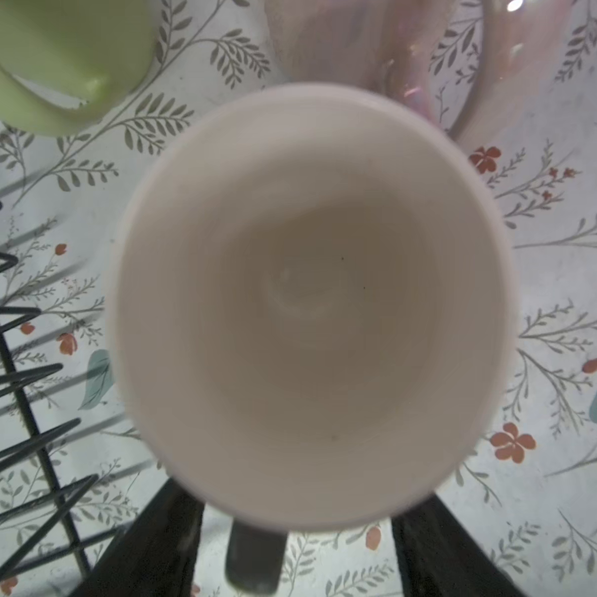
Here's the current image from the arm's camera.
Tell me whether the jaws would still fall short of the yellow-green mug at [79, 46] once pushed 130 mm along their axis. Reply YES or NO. NO
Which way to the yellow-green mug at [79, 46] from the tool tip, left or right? It's left for the yellow-green mug at [79, 46].
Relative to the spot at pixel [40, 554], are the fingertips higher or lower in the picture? In the picture, the fingertips appear higher than the spot at pixel [40, 554].
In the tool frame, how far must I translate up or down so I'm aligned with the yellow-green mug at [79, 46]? You'd move 110 mm up.
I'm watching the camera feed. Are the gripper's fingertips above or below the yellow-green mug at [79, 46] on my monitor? In the camera image, the gripper's fingertips are below the yellow-green mug at [79, 46].
